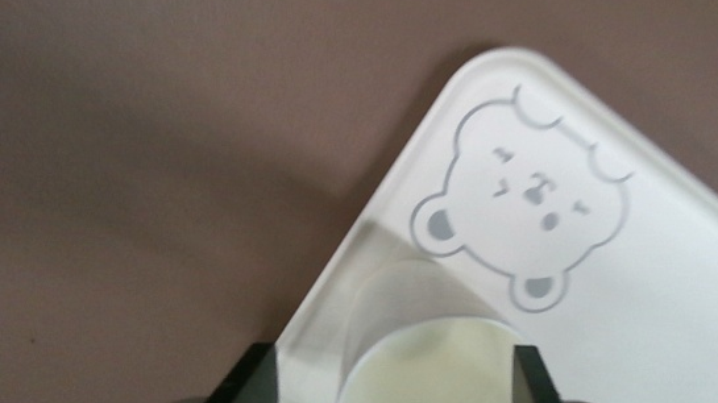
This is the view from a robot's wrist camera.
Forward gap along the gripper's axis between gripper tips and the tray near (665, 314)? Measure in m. 0.115 metres.
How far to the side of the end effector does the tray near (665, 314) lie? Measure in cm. Right: 14.2 centimetres.
